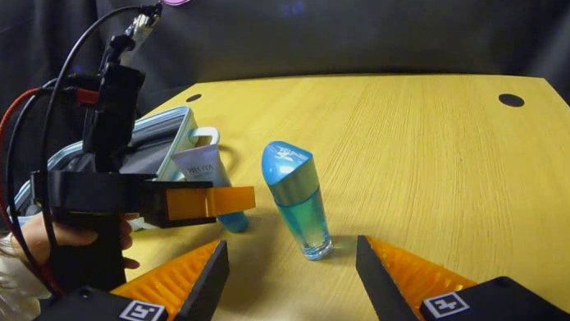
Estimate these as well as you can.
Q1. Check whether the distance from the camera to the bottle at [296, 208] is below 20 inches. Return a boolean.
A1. True

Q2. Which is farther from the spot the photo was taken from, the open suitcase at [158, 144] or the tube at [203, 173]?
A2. The open suitcase.

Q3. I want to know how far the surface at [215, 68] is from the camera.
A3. 30.5 inches.

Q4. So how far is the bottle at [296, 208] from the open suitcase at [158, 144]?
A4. 17.8 inches.

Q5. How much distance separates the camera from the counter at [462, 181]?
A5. 10.7 inches.

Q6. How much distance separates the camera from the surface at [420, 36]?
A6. 18.3 inches.

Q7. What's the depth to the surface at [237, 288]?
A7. 9.6 inches.

